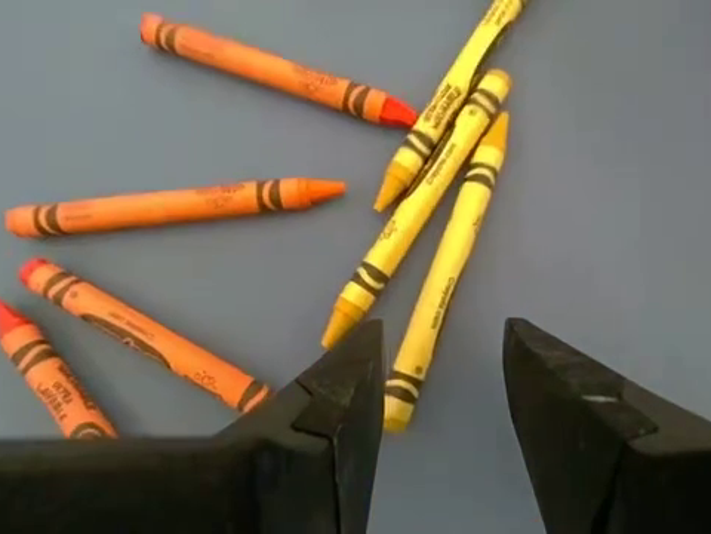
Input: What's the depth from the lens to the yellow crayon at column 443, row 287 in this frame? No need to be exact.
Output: 123 millimetres
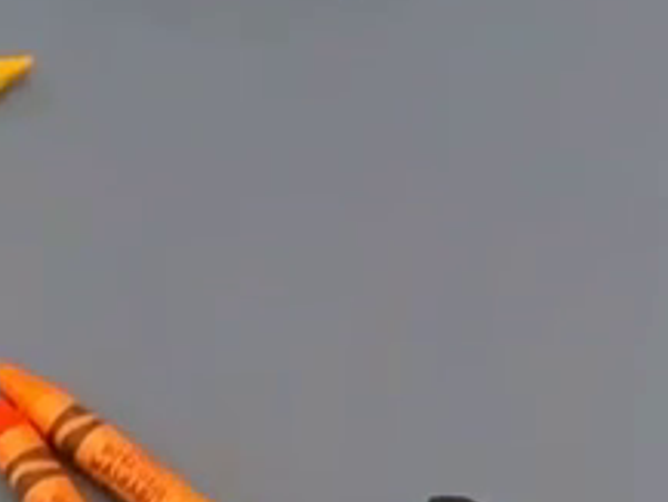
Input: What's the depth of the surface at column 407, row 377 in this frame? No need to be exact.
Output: 196 millimetres
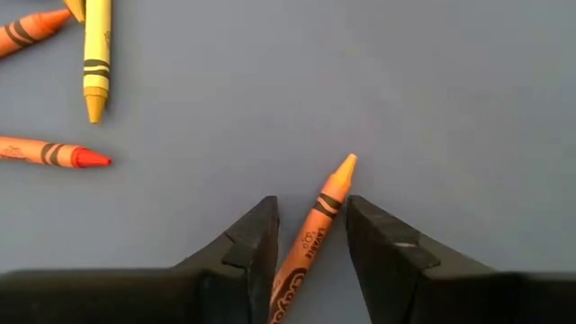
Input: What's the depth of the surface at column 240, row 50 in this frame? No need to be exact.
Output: 116 millimetres
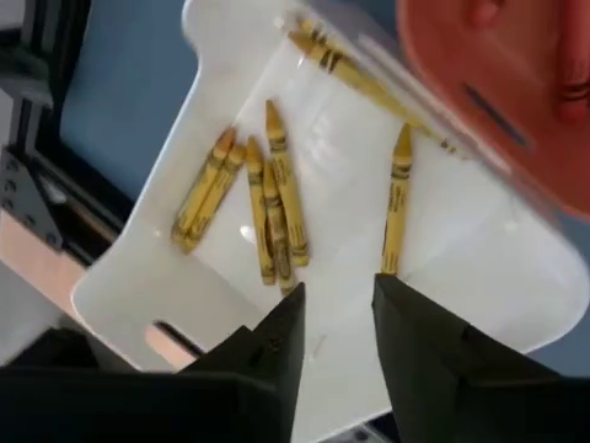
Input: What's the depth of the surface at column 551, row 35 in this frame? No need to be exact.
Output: 141 millimetres
